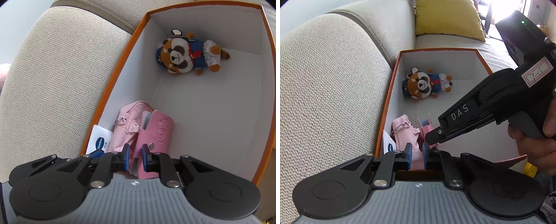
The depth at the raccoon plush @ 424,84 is 303 mm.
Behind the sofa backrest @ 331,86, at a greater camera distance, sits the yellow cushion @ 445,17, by 460 mm.
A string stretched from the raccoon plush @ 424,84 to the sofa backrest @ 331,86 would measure 215 mm.
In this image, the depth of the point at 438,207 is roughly 44 mm.
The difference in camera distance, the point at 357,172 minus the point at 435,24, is -533 mm.
